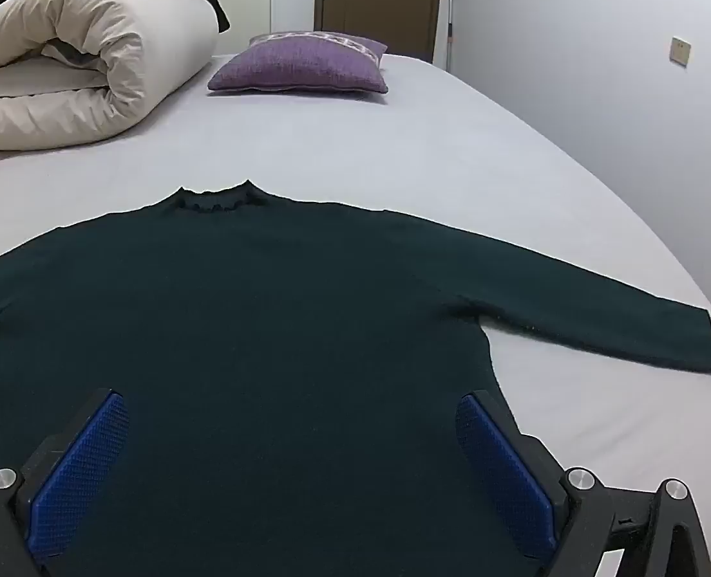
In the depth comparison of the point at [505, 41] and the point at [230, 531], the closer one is the point at [230, 531].
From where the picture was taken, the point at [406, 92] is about 90 centimeters away.
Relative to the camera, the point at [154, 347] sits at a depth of 27 centimeters.
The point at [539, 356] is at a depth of 34 centimeters.
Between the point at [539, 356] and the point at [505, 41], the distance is 231 centimeters.
